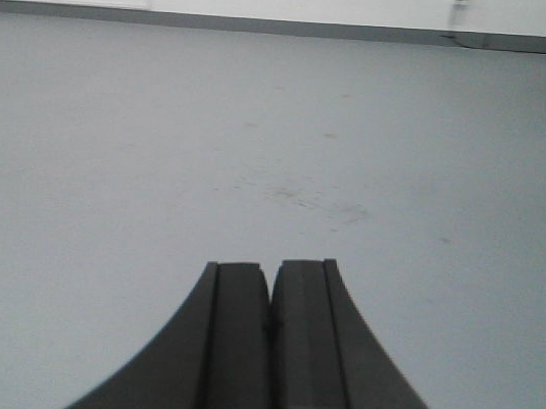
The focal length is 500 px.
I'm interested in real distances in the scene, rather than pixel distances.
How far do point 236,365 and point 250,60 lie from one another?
292.9 cm

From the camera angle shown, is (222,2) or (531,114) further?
(222,2)

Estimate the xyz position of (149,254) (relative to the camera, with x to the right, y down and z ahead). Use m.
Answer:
(-0.360, 0.145, 1.484)

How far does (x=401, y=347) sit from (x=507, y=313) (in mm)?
311

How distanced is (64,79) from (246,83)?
96.3 cm

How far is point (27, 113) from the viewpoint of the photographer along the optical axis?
7.455ft

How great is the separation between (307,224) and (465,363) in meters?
0.610

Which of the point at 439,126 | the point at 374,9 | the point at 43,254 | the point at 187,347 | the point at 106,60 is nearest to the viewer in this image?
the point at 187,347

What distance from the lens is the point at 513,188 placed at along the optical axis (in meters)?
1.800

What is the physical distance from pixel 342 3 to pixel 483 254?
2215mm

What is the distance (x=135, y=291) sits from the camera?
1.360 meters

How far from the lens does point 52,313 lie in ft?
4.248

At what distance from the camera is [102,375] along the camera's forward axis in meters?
1.144

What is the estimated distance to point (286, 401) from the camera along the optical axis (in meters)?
0.099

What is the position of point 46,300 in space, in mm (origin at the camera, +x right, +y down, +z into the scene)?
(-586, 247, 1332)

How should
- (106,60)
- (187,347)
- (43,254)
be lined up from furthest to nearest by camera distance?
(106,60) → (43,254) → (187,347)

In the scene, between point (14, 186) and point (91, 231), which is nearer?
point (91, 231)

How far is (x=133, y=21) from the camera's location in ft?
11.677

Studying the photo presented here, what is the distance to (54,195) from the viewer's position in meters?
1.731

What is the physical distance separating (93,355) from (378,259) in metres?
0.792

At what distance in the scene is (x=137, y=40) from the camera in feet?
10.556

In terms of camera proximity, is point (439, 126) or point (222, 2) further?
point (222, 2)

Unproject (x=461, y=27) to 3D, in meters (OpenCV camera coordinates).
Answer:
(1.177, -1.109, 3.100)
